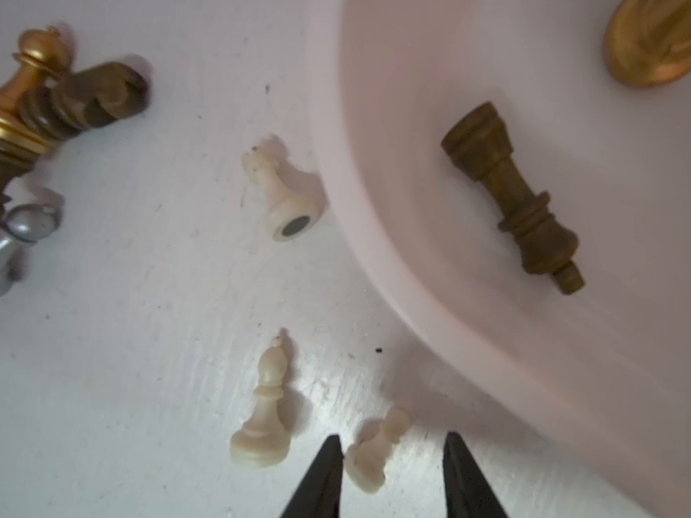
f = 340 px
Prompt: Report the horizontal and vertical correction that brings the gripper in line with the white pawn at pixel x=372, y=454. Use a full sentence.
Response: Pointing the fingers straight at the white pawn at pixel x=372, y=454 calls for a shift of 0.9 centimeters to the left and 2.7 centimeters down.

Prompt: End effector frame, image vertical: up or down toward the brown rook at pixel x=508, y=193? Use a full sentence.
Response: In image space, the end effector points at the brown rook at pixel x=508, y=193 after moving up.

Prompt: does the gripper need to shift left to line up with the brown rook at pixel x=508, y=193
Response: no

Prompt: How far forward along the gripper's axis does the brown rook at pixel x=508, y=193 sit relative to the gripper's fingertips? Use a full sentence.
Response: Along the gripper's pointing direction, the brown rook at pixel x=508, y=193 lies ahead of the fingertips by 3.3 centimeters.

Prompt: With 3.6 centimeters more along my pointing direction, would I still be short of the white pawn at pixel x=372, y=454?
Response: no

